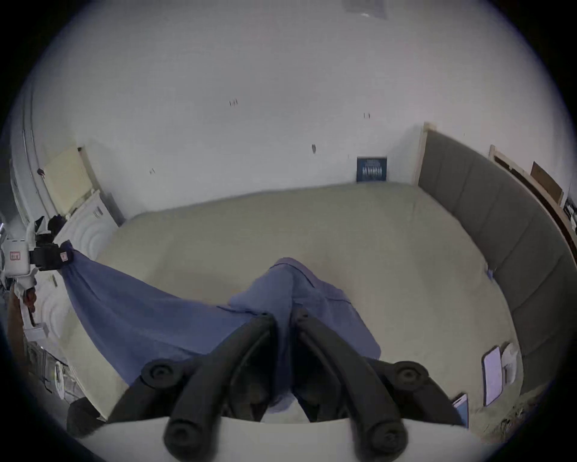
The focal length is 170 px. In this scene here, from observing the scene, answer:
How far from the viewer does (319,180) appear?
2.838ft

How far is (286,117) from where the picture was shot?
2.188 feet

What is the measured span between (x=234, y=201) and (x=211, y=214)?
0.475 ft

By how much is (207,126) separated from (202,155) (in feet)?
0.521

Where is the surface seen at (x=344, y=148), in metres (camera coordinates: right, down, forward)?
(0.277, -0.410, 0.755)

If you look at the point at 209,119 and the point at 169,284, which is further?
the point at 209,119

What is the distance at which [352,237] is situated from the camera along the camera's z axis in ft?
1.751

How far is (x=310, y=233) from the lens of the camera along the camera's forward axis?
58.0 cm

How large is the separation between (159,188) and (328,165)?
40.85 inches

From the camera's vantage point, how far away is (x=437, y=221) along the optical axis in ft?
1.628

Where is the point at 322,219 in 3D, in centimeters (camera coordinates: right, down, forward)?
(12.9, -4.3, 63.0)

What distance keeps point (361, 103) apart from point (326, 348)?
2.950 feet

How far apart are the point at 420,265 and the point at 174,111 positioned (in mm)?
1217

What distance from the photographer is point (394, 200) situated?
65.2cm

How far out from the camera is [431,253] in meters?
0.410

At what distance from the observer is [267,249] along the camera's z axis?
55.2 centimetres

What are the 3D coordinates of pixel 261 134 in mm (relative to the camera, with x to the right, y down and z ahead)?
(-130, -455, 720)

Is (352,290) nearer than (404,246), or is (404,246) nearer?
(352,290)

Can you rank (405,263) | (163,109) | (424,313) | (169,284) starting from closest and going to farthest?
(424,313) < (405,263) < (169,284) < (163,109)

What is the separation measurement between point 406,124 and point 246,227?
935 millimetres

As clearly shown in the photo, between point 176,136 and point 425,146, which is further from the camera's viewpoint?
point 176,136

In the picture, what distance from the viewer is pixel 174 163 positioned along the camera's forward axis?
785 millimetres

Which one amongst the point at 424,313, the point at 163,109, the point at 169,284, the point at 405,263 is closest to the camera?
the point at 424,313
